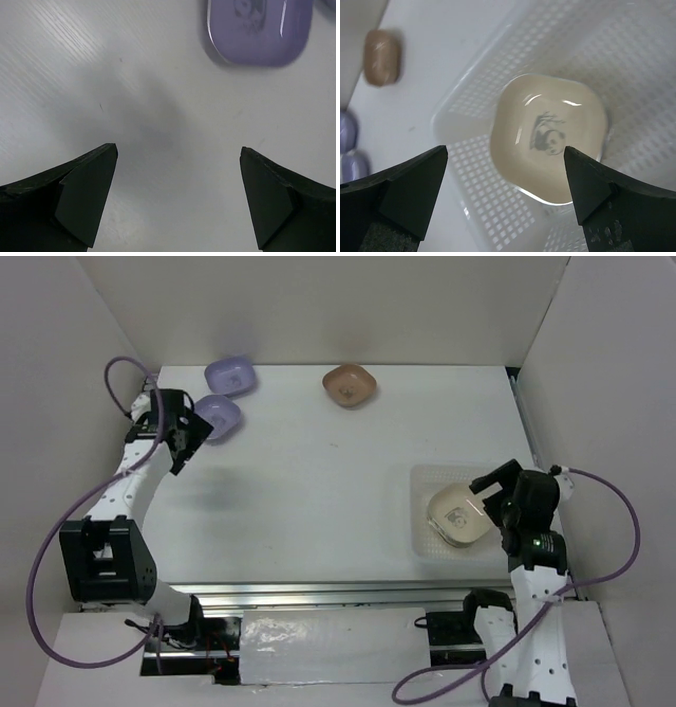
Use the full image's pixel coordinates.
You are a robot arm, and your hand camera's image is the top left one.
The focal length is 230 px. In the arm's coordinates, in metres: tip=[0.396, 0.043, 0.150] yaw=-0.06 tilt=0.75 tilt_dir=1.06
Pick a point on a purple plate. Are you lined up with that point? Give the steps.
Purple plate: pixel (259, 21)
Spot straight below the gripper: (137, 114)
Offset right in the picture ~ 0.162 m
Offset up in the picture ~ 0.117 m
Picture right, in the arm's axes = (cos(yaw), sin(yaw)) = (cos(-0.06), sin(-0.06)) = (0.998, -0.060)
Picture up, in the arm's axes = (-sin(yaw), cos(yaw)) = (0.060, 0.998)
Move = offset right * picture right + offset up * picture up = 0.162 * (0.998, -0.060) + 0.117 * (0.060, 0.998) = (0.169, 0.107) m
Goal = tip + move = (0.396, 0.043) + (0.169, 0.107) = (0.565, 0.150) m
Distance to move = sqrt(0.169**2 + 0.107**2) = 0.200 m
Lined up (within 0.02 m)? 0.200 >= 0.02, so no
